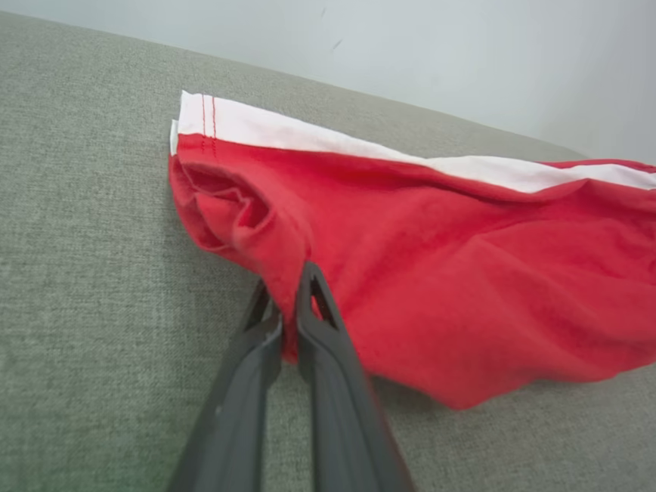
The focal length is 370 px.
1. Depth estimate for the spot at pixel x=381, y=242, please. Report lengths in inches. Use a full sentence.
Measured from the camera, the spot at pixel x=381, y=242 is 6.2 inches away.
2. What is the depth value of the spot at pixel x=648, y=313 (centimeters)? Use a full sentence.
Relative to the camera, the spot at pixel x=648, y=313 sits at a depth of 18.9 centimeters.
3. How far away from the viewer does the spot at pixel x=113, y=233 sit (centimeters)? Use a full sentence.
The spot at pixel x=113, y=233 is at a depth of 13.2 centimeters.
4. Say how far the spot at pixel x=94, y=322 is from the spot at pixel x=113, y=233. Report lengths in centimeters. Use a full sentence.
Measured in 3D, the distance from the spot at pixel x=94, y=322 to the spot at pixel x=113, y=233 is 3.7 centimeters.
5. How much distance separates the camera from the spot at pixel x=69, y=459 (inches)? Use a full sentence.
The camera is separated from the spot at pixel x=69, y=459 by 3.5 inches.
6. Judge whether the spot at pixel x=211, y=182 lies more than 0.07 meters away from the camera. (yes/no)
yes
